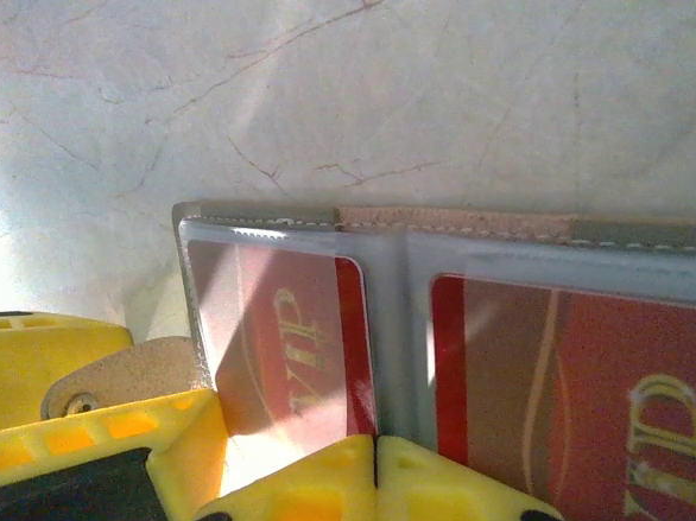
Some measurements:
Is the red VIP card at column 606, row 406 positioned less than 9 centimetres from the arm's fingertips?
Answer: yes
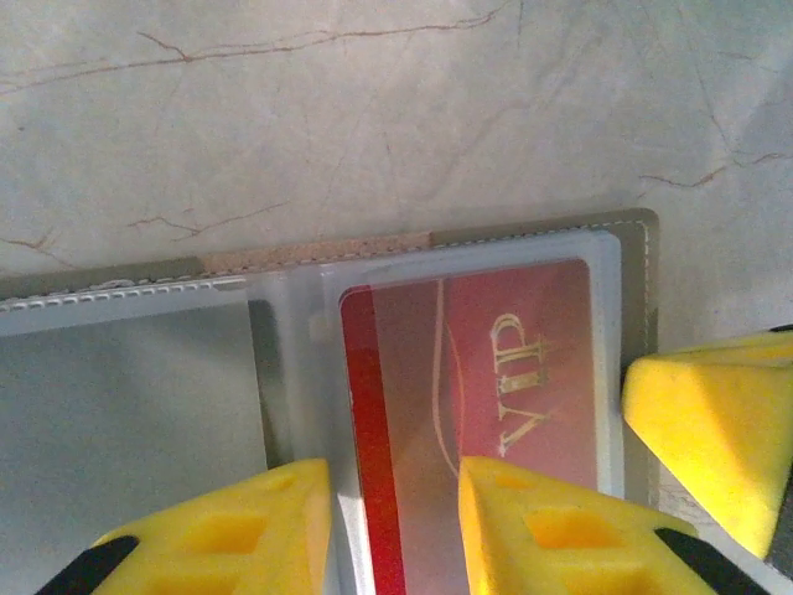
Is the red VIP card at column 480, row 368 positioned less than 1.6 centimetres from the arm's fingertips?
Answer: no
